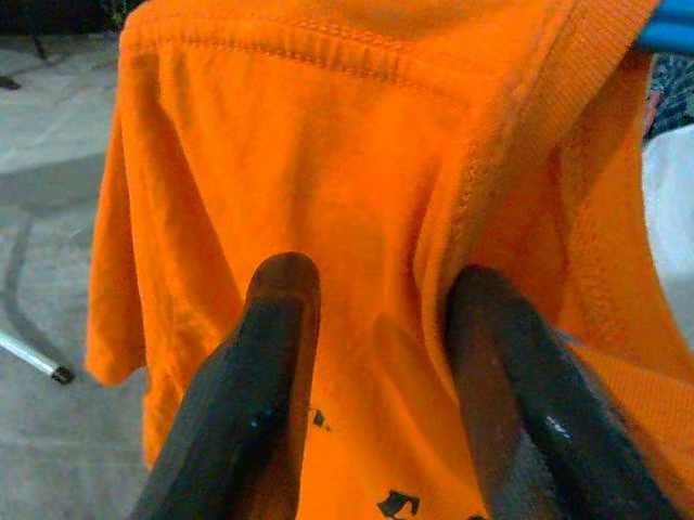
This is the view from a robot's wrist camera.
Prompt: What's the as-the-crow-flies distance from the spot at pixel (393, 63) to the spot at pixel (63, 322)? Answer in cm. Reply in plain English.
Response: The direct distance between the spot at pixel (393, 63) and the spot at pixel (63, 322) works out to 102.5 cm.

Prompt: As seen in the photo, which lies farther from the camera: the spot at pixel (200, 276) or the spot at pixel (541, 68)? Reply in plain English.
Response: Of the spot at pixel (200, 276) and the spot at pixel (541, 68), the one with the larger depth is the spot at pixel (200, 276).

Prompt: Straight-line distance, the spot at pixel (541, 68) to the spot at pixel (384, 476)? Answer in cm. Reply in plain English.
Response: The distance of the spot at pixel (541, 68) from the spot at pixel (384, 476) is about 12.5 cm.

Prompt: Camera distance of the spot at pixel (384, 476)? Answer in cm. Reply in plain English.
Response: The spot at pixel (384, 476) appears at a camera distance of 14.2 cm.

